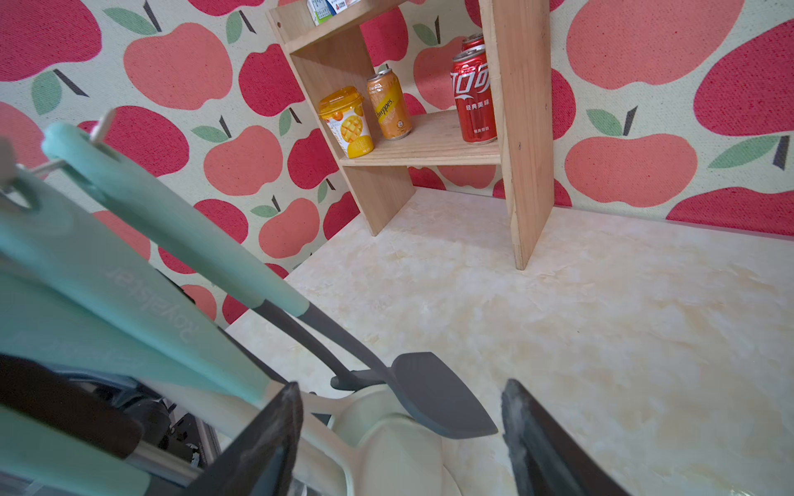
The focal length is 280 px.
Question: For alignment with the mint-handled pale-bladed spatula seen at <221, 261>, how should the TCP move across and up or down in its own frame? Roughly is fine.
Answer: 8 cm left and 2 cm up

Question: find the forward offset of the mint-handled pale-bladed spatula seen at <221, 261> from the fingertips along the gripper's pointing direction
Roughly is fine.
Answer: 5 cm

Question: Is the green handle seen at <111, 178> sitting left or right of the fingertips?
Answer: Left

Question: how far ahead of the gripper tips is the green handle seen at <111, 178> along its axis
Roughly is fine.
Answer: 3 cm

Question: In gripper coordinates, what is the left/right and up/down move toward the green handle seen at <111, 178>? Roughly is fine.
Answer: 10 cm left and 6 cm up

